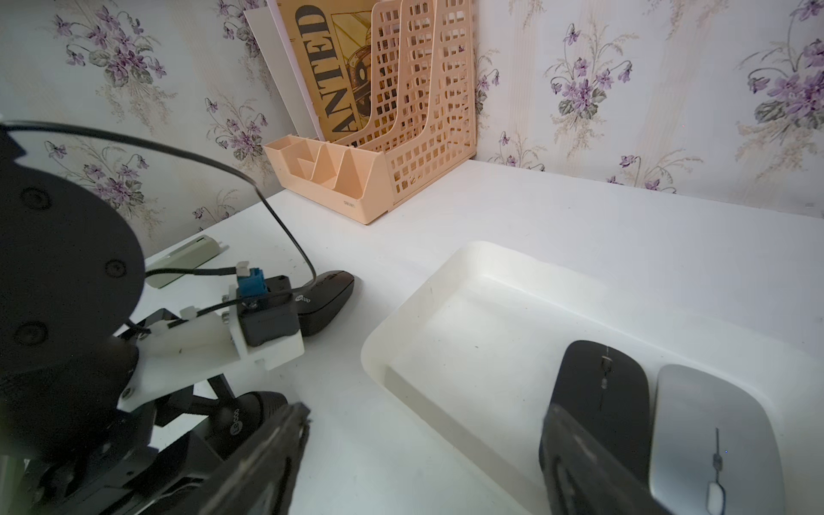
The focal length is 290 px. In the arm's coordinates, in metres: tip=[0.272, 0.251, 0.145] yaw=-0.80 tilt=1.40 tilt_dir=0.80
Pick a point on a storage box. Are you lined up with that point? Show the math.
Storage box: pixel (445, 276)
Where the gripper would land if lowered straight down: below the image
Offset right in the image: about 0.013 m
Offset up in the image: about 0.198 m
Image right, in the arm's axes = (cos(yaw), sin(yaw)) = (cos(-0.80), sin(-0.80)) = (0.697, -0.717)
Image up, in the arm's axes = (-sin(yaw), cos(yaw)) = (0.717, 0.697)
Move = offset right * image right + offset up * image up = 0.013 * (0.697, -0.717) + 0.198 * (0.717, 0.697) = (0.151, 0.129) m
Goal = tip + move = (0.272, 0.251) + (0.151, 0.129) = (0.423, 0.380) m
Distance to move = sqrt(0.151^2 + 0.129^2) = 0.199 m
Lined up (within 0.02 m)? 0.199 >= 0.02, so no
